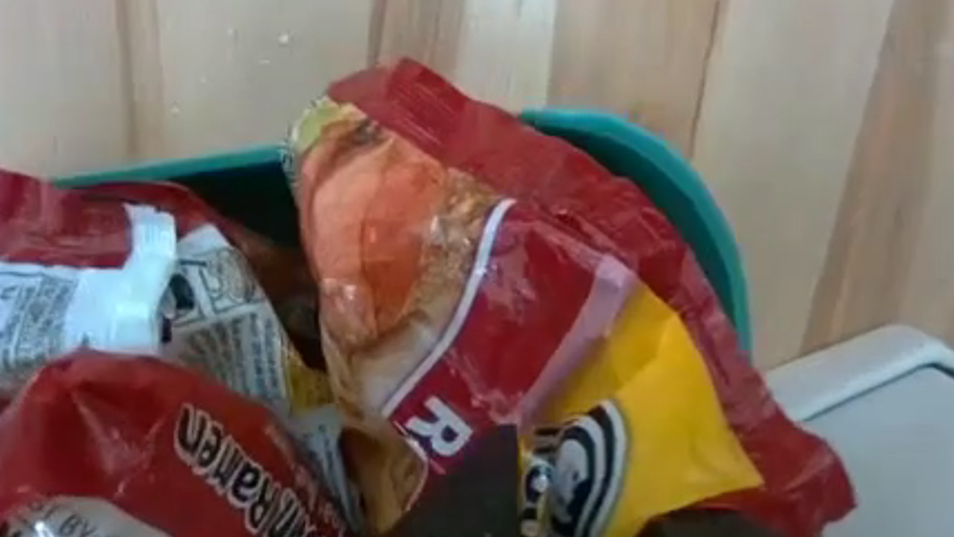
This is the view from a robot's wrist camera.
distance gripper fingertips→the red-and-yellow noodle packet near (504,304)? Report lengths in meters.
about 0.030 meters

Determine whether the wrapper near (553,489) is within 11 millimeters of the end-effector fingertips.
no

